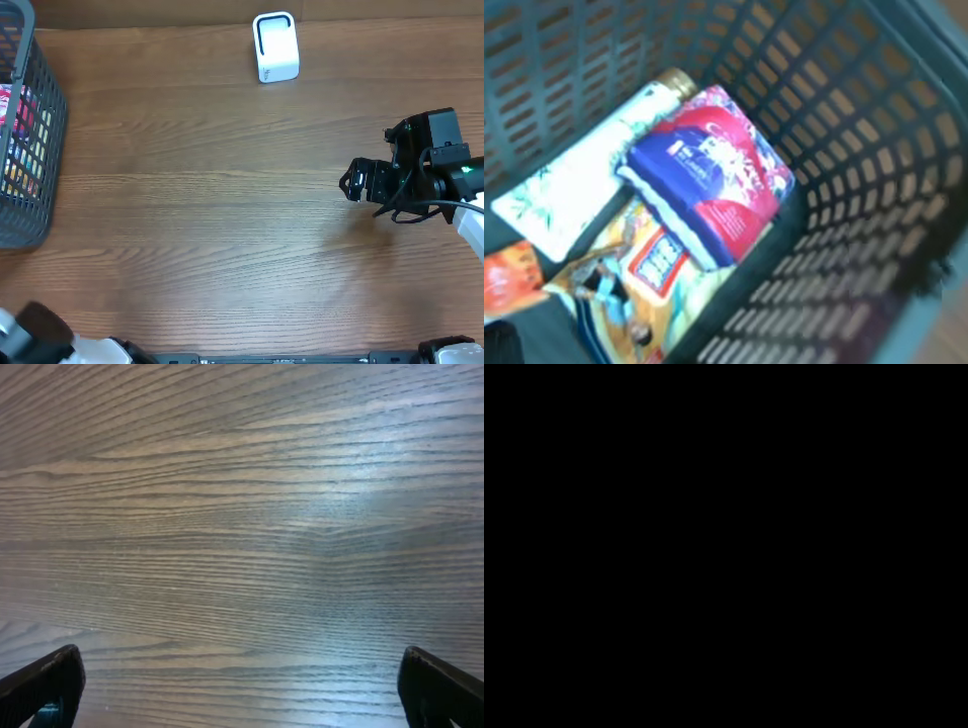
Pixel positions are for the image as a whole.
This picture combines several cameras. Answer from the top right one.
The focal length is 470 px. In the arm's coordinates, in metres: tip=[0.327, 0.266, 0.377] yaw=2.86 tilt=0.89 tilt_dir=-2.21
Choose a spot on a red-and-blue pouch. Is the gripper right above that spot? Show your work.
Red-and-blue pouch: pixel (710, 178)
Where the gripper would land: (592, 352)
Offset right in the image ≈ 0.072 m
Offset up in the image ≈ 0.137 m
Image right, in the arm's axes = (cos(yaw), sin(yaw)) = (cos(2.86), sin(2.86)) = (-0.961, 0.278)
Image up, in the arm's axes = (-sin(yaw), cos(yaw)) = (-0.278, -0.961)
Move = offset right × image right + offset up × image up = 0.072 × (-0.961, 0.278) + 0.137 × (-0.278, -0.961) = (-0.107, -0.112) m
Target = tip + move = (0.327, 0.266) + (-0.107, -0.112) = (0.220, 0.154) m
Distance to move = √((-0.107)² + (-0.112)²) = 0.155 m
Lined up (within 0.02 m)? 0.155 ≥ 0.02, so no
